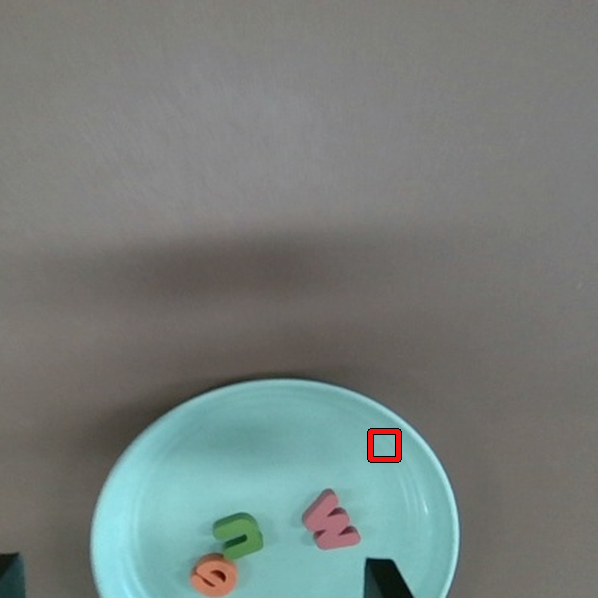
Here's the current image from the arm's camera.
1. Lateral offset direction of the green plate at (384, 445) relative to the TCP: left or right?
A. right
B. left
A
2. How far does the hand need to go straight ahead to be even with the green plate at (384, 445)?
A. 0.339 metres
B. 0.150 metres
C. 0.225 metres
B
